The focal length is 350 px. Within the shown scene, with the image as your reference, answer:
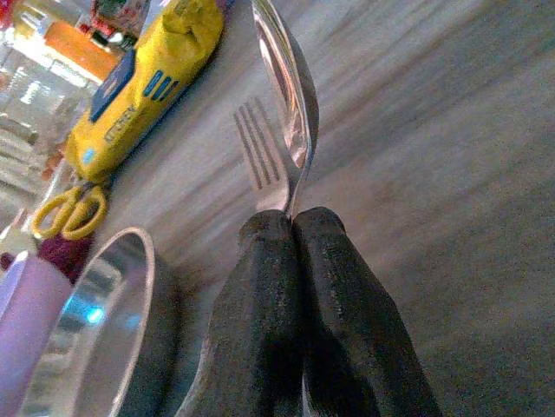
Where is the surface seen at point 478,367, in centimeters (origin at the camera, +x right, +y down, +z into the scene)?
(4.1, 3.3, 7.1)

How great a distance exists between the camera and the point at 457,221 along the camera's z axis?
8.8 cm

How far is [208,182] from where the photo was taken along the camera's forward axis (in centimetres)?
21.6

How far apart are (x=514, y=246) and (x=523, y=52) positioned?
5.6 centimetres

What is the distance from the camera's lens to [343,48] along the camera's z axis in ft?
0.551

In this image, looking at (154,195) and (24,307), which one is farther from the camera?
(154,195)

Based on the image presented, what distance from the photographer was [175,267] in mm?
198

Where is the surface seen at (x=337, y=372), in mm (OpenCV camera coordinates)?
(11, 29, 59)

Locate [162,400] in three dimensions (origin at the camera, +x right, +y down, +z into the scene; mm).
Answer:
(-49, 86, 151)

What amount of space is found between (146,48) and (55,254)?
0.235m

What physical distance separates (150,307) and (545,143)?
0.505ft

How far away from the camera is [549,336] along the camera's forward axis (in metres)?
0.065

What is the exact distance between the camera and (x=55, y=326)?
242 mm

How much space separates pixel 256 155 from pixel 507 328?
0.446 feet

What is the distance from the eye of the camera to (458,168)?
95 millimetres

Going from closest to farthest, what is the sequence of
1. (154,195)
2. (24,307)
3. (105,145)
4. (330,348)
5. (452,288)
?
(330,348) → (452,288) → (24,307) → (154,195) → (105,145)

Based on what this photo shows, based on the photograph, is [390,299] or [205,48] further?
[205,48]

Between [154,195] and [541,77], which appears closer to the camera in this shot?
[541,77]

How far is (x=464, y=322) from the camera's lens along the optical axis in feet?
0.248

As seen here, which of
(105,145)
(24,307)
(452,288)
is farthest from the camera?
(105,145)

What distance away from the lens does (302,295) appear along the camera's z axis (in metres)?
0.068

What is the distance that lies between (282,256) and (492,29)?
9.8 centimetres

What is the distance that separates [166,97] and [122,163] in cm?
14.5
